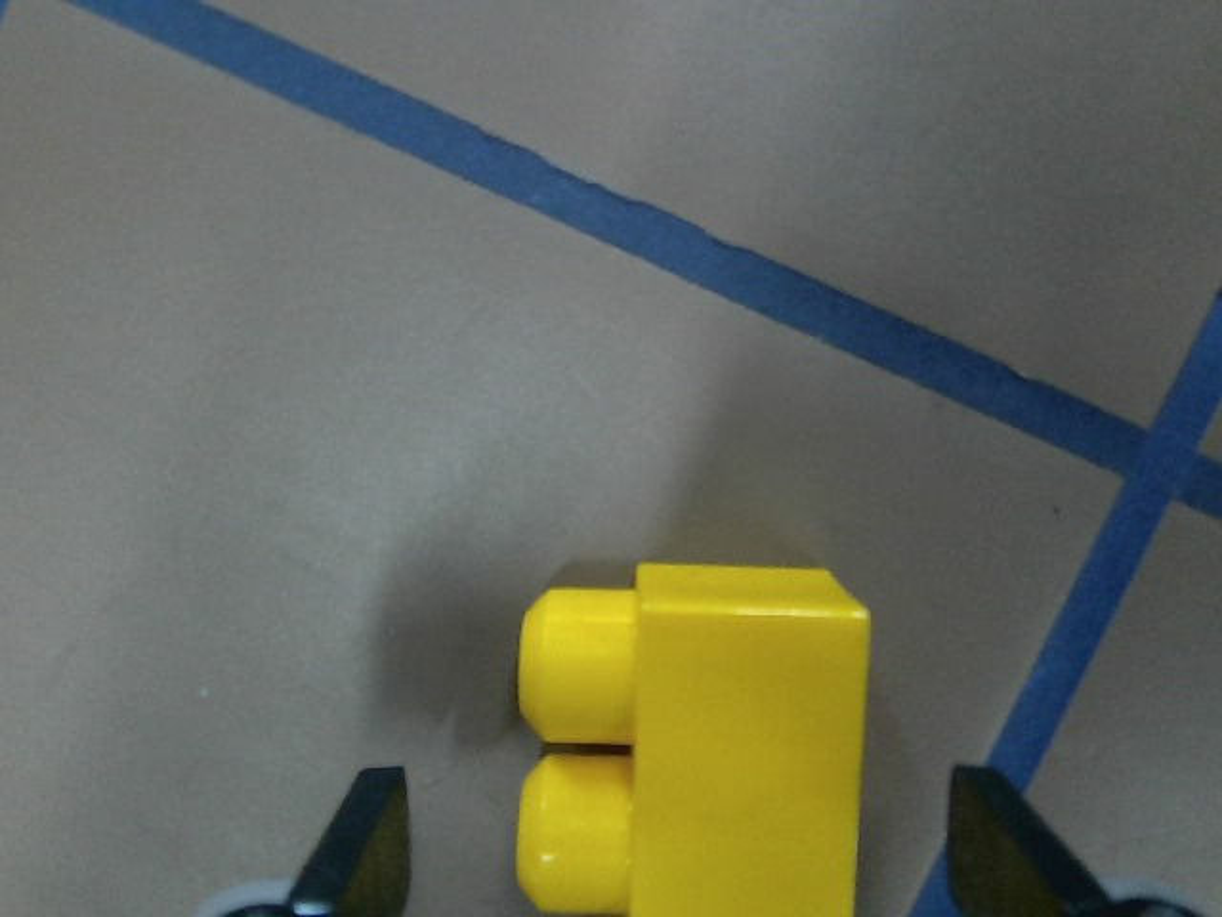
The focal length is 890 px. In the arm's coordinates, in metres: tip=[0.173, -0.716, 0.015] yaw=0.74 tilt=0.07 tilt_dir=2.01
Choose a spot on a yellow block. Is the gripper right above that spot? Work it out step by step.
Yellow block: pixel (718, 669)
Spot straight below the gripper: (684, 779)
Error right in the image ~ 0.005 m
Error up in the image ~ 0.024 m
Image right, in the arm's axes = (cos(yaw), sin(yaw)) = (cos(0.74), sin(0.74)) = (0.738, 0.674)
Image up, in the arm's axes = (-sin(yaw), cos(yaw)) = (-0.674, 0.738)
Move = error right * image right + error up * image up = 0.005 * (0.738, 0.674) + 0.024 * (-0.674, 0.738) = (-0.012, 0.021) m
Goal = tip + move = (0.173, -0.716) + (-0.012, 0.021) = (0.161, -0.695) m
Distance to move = sqrt((-0.012)**2 + 0.021**2) = 0.024 m
Lined up (within 0.02 m)? 0.024 >= 0.02, so no
